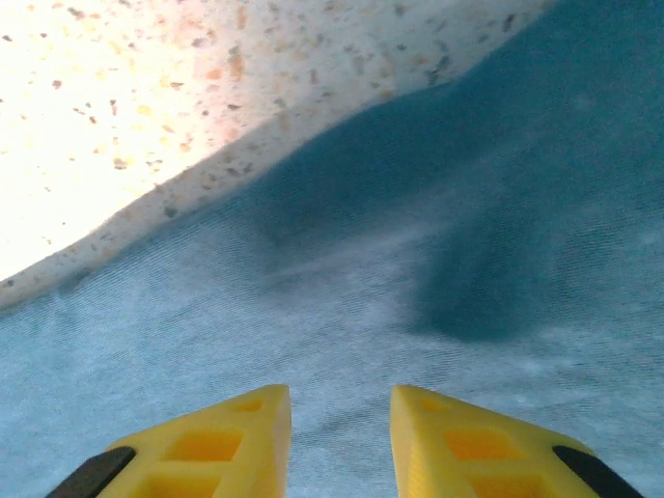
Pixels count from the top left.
[request] Which of the surface at column 434, row 35 and the surface at column 177, row 243 is at the front, depth-wise?
[reply] Comparing the surface at column 434, row 35 and the surface at column 177, row 243, the smaller distance from the camera belongs to the surface at column 434, row 35.
[request] From the camera's point of view, which is nearer: the surface at column 561, row 422 or the surface at column 73, row 408?
[reply] In the comparison between the surface at column 561, row 422 and the surface at column 73, row 408, the closer to the camera is the surface at column 561, row 422.
[request] Can you tell how far the surface at column 462, row 210 is from the camera?
[reply] Looking through the camera, the surface at column 462, row 210 is about 8.7 cm away.
[request] Distance from camera to the surface at column 120, row 240 minus distance to the surface at column 644, row 252: what is it?
[reply] The surface at column 120, row 240 sits deeper in the scene than the surface at column 644, row 252, by 3.4 cm.
[request] How far do you reckon the surface at column 434, row 35 is from the surface at column 120, row 240?
[reply] The distance separating the surface at column 434, row 35 and the surface at column 120, row 240 is roughly 9.8 cm.
[request] For the log: distance between the surface at column 462, row 210 and the surface at column 644, row 252?
[reply] The segment joining the surface at column 462, row 210 and the surface at column 644, row 252 has a length of 3.8 cm.
